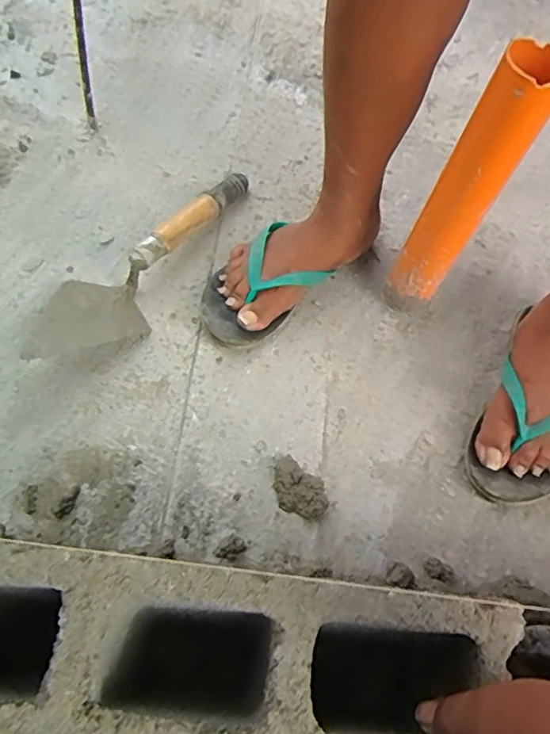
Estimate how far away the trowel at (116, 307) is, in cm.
67.6
